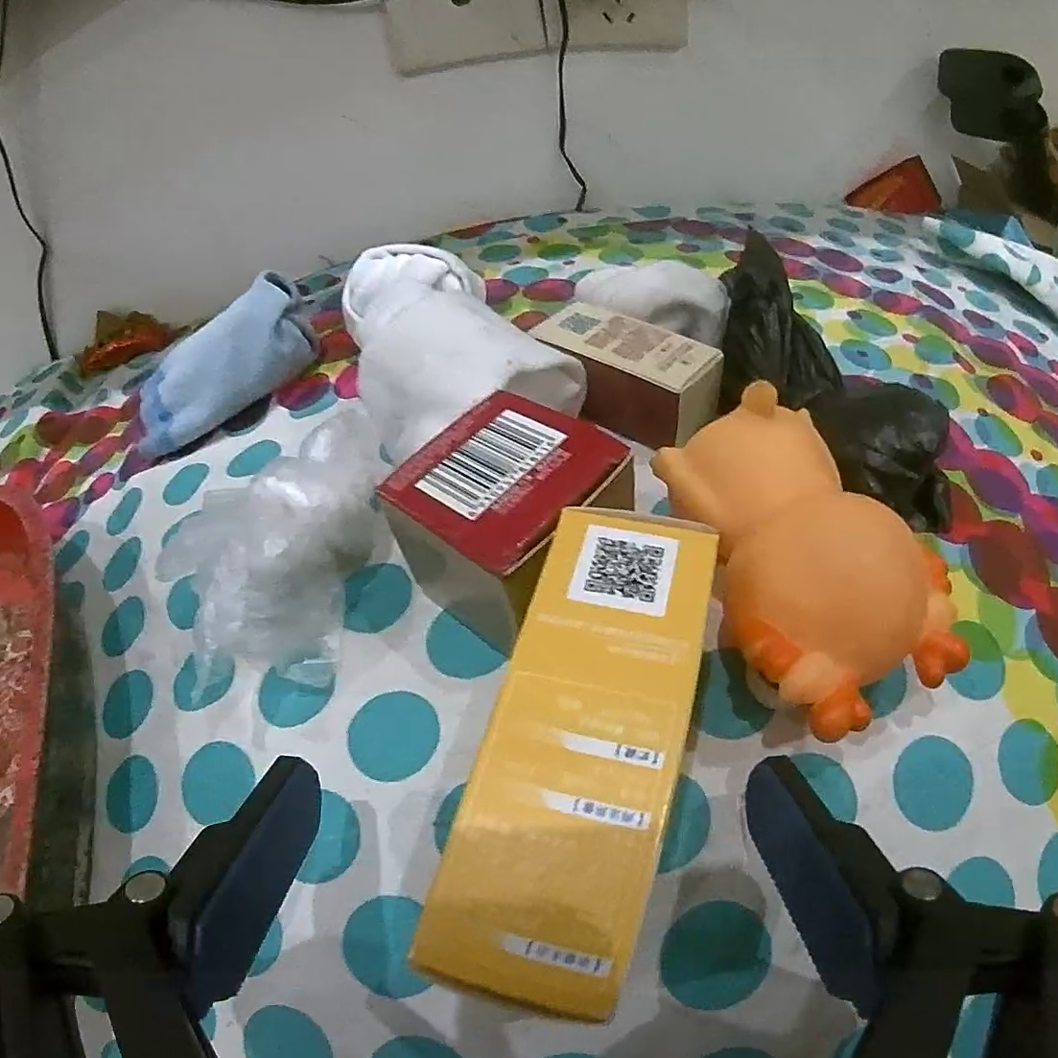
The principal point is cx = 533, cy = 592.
What would the coordinates of the orange toy be in the camera's reference frame (x right, y up, z backward), in mm?

(60, 1, -108)

